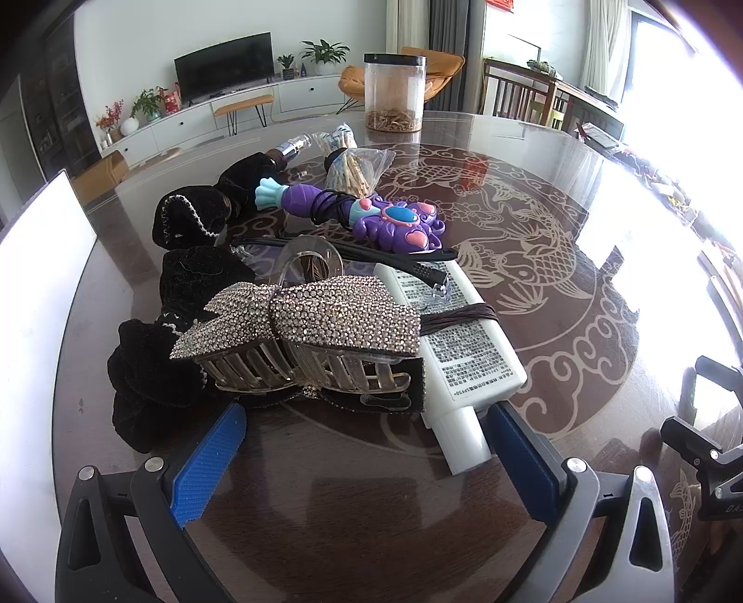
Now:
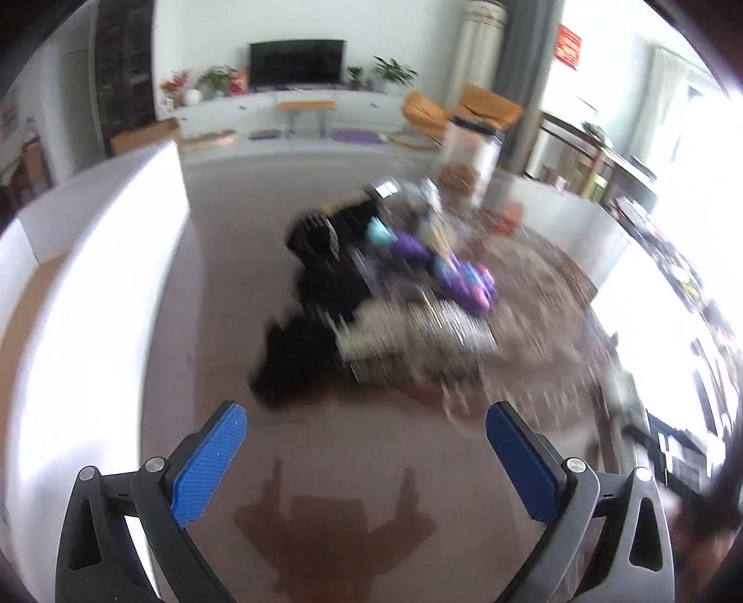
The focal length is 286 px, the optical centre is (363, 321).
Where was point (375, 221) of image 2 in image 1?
[265, 181]
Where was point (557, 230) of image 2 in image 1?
[519, 155]
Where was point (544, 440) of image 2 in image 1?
on the gripper
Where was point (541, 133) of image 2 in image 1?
[488, 80]
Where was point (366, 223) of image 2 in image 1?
[255, 188]
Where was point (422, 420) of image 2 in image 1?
[348, 442]
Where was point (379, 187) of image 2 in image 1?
[285, 147]
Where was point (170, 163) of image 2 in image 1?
[62, 194]
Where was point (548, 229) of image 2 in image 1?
[508, 155]
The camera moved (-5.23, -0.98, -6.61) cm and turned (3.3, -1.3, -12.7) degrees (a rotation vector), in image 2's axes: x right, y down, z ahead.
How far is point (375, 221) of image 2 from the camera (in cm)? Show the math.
Match in image 1: (265, 181)
Lens distortion: too large to triangulate
Estimated depth ≈ 24.5 cm
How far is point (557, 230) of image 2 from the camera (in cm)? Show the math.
Match in image 1: (519, 155)
Lens distortion: too large to triangulate
Estimated depth ≈ 38.4 cm
